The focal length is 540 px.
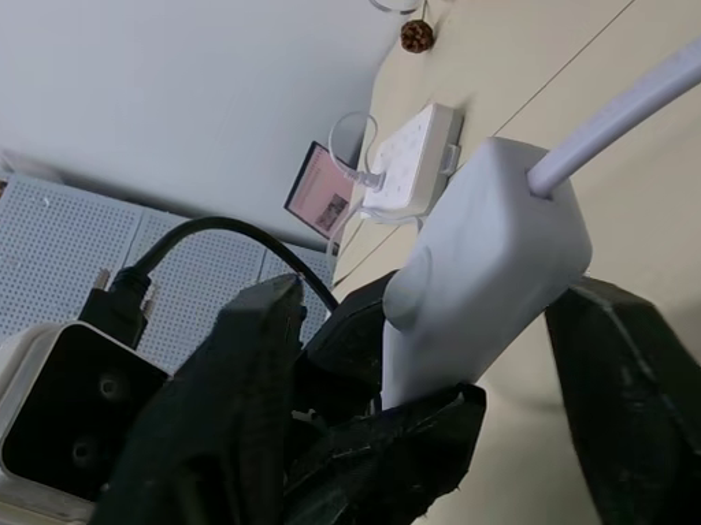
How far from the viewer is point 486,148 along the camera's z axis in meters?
0.080

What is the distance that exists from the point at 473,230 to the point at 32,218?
128.7 cm

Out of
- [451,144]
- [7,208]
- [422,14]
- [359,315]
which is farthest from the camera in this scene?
[7,208]

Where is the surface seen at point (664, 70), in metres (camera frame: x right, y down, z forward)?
(0.039, -0.024, 0.064)

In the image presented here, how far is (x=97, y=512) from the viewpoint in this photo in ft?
0.199

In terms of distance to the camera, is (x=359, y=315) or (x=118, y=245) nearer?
(x=359, y=315)

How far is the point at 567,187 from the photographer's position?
77mm

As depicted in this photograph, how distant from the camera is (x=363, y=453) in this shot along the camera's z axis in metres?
0.100

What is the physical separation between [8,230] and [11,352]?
119.9cm

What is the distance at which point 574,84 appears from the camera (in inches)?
11.17

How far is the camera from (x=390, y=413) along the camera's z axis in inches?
3.93

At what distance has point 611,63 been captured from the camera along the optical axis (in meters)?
0.254

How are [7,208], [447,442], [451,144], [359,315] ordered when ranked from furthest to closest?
1. [7,208]
2. [451,144]
3. [359,315]
4. [447,442]

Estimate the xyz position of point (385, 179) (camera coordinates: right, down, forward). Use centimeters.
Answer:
(3.4, -8.1, 52.5)

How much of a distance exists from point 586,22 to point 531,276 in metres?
0.276

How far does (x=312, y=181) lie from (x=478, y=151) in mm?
955

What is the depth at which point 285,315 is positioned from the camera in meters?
0.086

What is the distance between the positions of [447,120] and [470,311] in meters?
0.377

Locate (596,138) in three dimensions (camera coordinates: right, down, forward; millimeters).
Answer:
(32, -16, 69)

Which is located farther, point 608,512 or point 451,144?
point 451,144

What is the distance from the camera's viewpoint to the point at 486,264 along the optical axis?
0.073 metres

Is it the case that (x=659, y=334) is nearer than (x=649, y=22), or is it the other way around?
(x=659, y=334)
